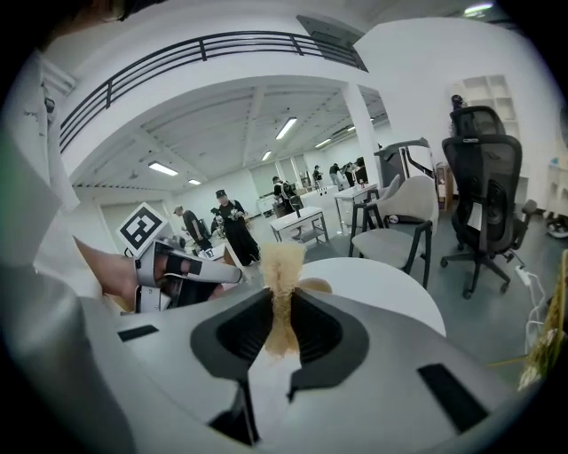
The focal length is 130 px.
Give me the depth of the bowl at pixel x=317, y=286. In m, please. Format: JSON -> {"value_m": 0.32}
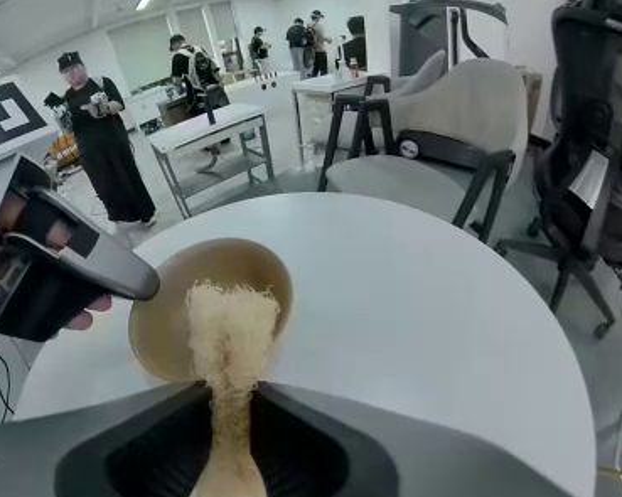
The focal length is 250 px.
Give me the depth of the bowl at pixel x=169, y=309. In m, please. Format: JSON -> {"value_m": 0.17}
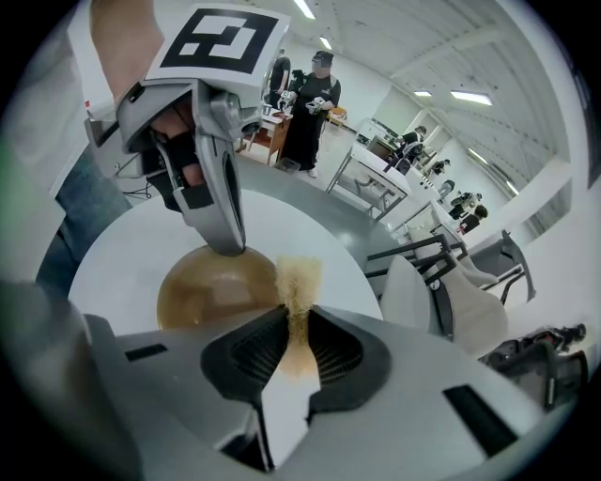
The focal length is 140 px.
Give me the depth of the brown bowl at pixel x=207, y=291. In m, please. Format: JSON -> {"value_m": 0.11}
